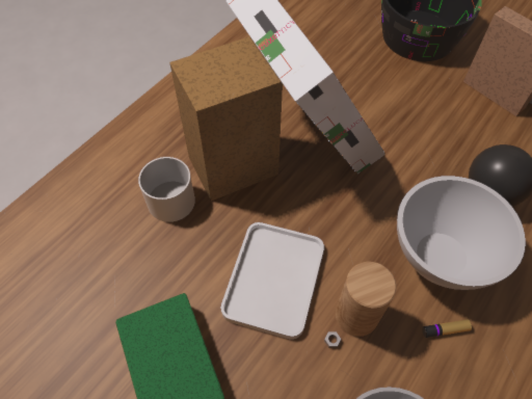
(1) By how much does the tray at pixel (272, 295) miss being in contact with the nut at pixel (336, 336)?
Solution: 2.2 cm.
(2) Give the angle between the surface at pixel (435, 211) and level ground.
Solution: 59°.
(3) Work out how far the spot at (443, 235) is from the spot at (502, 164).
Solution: 9.2 cm.
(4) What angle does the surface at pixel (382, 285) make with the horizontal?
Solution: 0°.
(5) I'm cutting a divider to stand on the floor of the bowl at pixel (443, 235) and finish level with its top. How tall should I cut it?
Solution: 5.9 cm.
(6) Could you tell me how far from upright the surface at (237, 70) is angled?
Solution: 90°.
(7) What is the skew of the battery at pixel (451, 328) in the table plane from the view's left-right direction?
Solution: 9°.
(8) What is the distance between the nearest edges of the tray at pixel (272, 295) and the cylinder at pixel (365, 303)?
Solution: 2.5 cm.
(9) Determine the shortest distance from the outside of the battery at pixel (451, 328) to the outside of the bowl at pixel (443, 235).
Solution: 3.0 cm.
